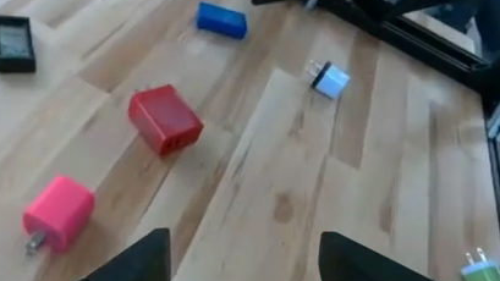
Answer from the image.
the small blue block at [221, 21] from gripper fingertips	43.7 centimeters.
the red block at [170, 126] from gripper fingertips	25.7 centimeters.
the pink charger at [55, 216] from gripper fingertips	19.1 centimeters.
